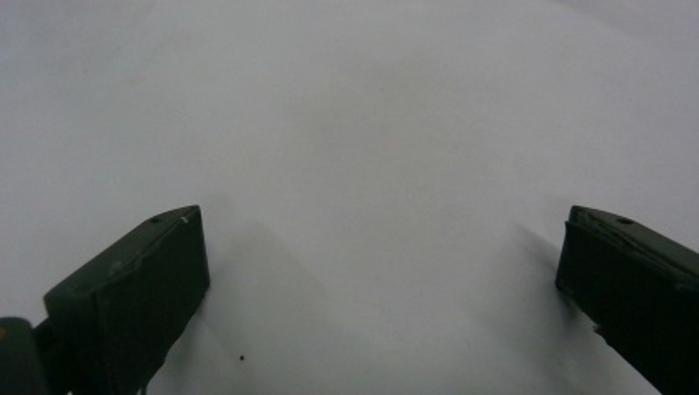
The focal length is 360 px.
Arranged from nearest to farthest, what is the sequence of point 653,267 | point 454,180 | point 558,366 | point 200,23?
point 653,267 < point 558,366 < point 454,180 < point 200,23

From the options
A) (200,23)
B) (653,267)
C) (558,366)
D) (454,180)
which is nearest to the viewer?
(653,267)

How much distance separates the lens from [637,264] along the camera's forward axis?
0.06 metres

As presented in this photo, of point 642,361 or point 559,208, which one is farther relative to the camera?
point 559,208

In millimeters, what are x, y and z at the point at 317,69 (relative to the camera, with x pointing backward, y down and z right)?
(-129, -46, -11)

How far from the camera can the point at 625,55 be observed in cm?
13.1

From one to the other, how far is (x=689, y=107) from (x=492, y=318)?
10.3cm

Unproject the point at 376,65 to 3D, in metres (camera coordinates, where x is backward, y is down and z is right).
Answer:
(-0.129, -0.048, 0.010)

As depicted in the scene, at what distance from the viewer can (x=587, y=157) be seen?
4.45 inches

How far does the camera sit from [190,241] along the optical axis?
0.08 m

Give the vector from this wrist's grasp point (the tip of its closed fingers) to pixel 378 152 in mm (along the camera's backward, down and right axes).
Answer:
(-2, -21, 1)

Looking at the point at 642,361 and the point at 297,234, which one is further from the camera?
the point at 297,234

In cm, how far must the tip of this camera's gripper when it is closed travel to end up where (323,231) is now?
1.9

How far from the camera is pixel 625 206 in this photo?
10.6cm

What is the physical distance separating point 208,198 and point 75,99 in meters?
0.07

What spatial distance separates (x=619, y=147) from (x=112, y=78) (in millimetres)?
174

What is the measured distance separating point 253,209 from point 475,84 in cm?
8.7

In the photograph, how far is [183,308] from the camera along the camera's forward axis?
0.07 meters

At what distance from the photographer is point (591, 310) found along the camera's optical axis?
0.246ft

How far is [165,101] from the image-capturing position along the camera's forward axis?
12.3 cm

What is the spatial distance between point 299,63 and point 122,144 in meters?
0.07

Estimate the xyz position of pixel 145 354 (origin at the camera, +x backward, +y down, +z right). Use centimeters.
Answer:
(-6.3, 2.8, -3.6)

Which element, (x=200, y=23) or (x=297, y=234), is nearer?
(x=297, y=234)

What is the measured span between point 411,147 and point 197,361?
0.279 ft

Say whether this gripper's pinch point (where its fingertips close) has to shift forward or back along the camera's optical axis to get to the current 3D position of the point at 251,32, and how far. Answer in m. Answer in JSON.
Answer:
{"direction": "forward", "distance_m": 0.025}

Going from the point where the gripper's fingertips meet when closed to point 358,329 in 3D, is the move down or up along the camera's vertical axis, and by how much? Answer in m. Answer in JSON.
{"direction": "down", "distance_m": 0.028}

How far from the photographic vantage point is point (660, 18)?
138 millimetres
